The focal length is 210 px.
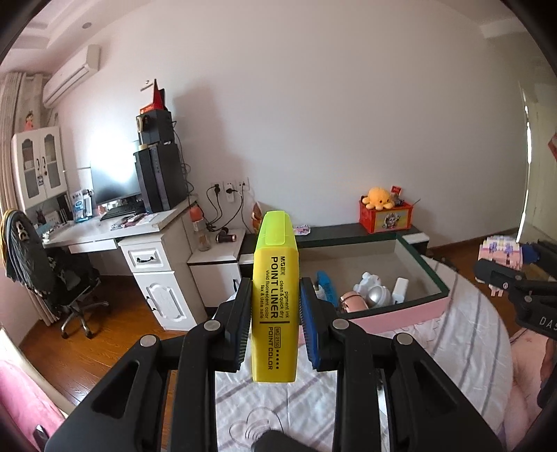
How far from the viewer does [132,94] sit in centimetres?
108.5

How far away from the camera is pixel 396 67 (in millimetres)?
1004

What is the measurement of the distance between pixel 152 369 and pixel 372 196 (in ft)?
4.418

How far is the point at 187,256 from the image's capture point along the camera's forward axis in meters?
1.146

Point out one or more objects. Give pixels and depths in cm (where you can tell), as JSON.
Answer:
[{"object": "yellow highlighter", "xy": [275, 299], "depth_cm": 10.3}, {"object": "wooden floor", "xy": [87, 354]}, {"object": "office chair", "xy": [63, 281]}, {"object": "white-and-silver toy", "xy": [372, 293], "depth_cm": 31.2}, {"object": "box", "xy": [400, 314], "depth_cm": 26.2}, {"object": "white desk", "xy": [139, 240], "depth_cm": 90.4}]

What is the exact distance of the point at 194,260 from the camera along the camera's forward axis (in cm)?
114.3

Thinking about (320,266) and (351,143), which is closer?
(320,266)

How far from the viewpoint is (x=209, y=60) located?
40.62 inches

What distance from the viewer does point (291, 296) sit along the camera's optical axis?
10.4cm

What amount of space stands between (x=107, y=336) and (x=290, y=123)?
1.939m

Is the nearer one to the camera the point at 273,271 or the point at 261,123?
the point at 273,271

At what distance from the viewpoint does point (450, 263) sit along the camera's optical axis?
53.38 inches

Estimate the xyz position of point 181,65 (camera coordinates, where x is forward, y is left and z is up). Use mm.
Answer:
(1035, 621, 1105)

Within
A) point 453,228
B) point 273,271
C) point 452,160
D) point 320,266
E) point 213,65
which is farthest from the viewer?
point 453,228

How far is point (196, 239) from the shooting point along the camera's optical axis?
1195 millimetres

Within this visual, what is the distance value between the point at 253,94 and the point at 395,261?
1.213 meters

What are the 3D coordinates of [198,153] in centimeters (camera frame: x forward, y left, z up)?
(126.6, 48.4, 49.1)

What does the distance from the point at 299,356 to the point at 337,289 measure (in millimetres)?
162
